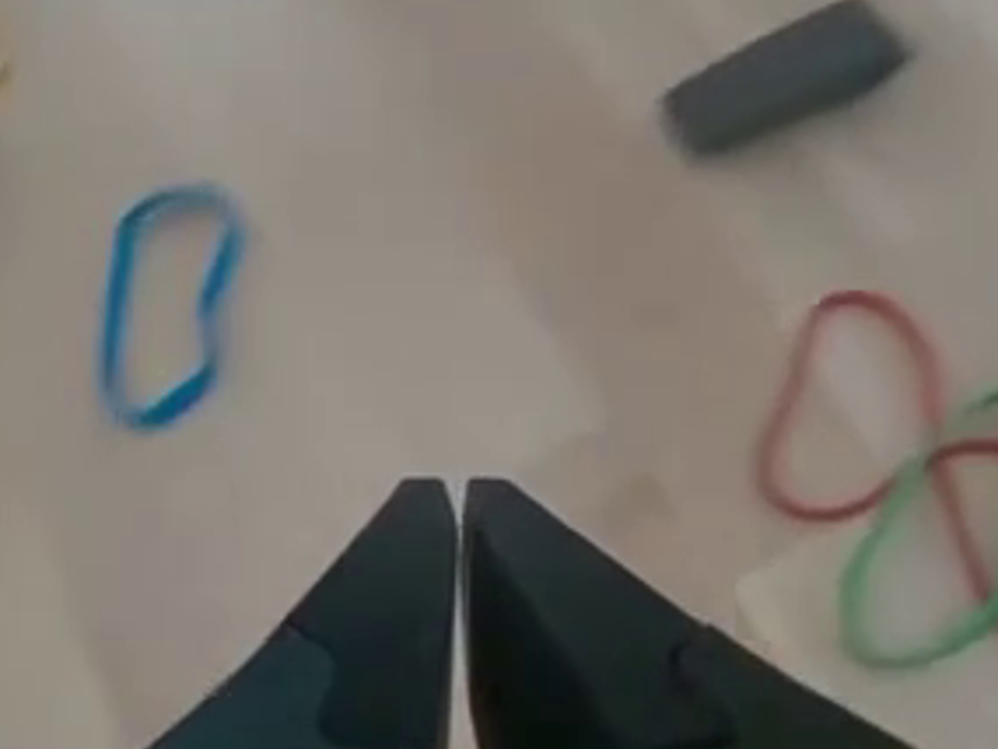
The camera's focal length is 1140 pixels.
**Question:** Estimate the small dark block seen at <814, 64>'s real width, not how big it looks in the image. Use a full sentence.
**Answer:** The true width of the small dark block seen at <814, 64> is 2.2 centimetres.

